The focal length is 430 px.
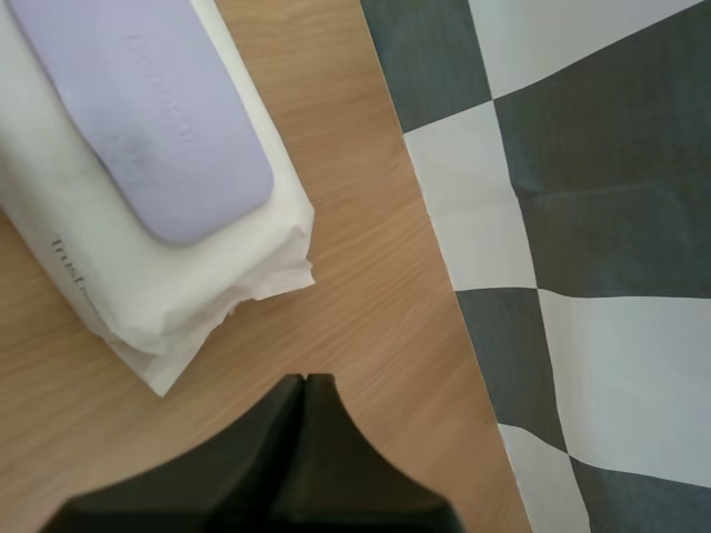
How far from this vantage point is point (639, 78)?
9.33 inches

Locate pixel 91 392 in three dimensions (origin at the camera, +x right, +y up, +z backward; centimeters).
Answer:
(-13.2, -6.1, -21.2)

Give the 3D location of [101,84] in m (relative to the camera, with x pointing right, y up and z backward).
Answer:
(-0.092, 0.067, -0.152)

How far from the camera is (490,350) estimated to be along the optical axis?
40.9 centimetres

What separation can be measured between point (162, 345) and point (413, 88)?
0.280 metres

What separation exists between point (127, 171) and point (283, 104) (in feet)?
0.512

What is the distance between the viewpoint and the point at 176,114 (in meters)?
0.169

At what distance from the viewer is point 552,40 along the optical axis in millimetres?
271

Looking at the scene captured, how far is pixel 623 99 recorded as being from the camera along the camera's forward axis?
0.813 ft

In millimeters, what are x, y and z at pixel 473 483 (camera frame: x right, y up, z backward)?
(112, -207, -416)

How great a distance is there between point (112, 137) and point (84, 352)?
0.114m

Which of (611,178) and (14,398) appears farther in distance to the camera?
(611,178)

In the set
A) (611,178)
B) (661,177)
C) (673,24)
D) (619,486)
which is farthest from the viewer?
(619,486)

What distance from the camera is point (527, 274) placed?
1.153ft

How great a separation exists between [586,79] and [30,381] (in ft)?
1.124

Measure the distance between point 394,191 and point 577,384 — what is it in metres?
0.218

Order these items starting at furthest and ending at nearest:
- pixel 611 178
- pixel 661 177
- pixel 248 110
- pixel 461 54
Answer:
pixel 461 54
pixel 611 178
pixel 661 177
pixel 248 110

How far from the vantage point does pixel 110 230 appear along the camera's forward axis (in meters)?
0.161

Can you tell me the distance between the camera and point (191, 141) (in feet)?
0.570

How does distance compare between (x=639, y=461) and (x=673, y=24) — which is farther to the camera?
(x=639, y=461)

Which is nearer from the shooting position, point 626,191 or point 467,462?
point 626,191

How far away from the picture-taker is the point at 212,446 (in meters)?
0.071

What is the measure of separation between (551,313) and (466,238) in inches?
3.70
